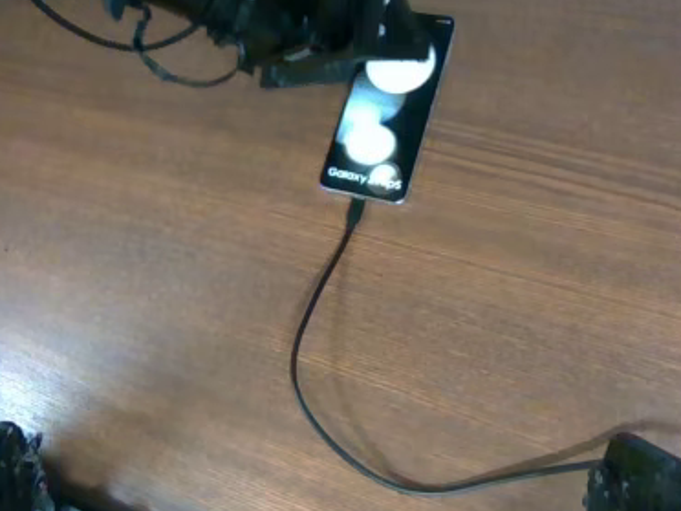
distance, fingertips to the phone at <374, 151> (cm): 39.4
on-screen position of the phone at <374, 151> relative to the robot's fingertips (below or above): above
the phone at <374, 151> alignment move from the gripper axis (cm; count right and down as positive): 4.1, 6.1
